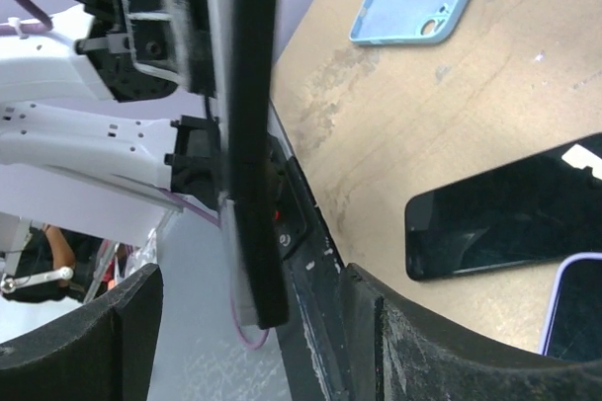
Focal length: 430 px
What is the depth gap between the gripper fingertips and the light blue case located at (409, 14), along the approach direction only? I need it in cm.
about 34.6 cm
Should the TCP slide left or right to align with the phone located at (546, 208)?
right
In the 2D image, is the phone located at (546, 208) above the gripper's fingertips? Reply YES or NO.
YES
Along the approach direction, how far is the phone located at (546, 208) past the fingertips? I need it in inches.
about 3.4 in
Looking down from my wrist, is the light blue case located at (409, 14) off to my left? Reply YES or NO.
NO
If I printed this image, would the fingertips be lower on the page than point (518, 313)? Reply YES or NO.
NO
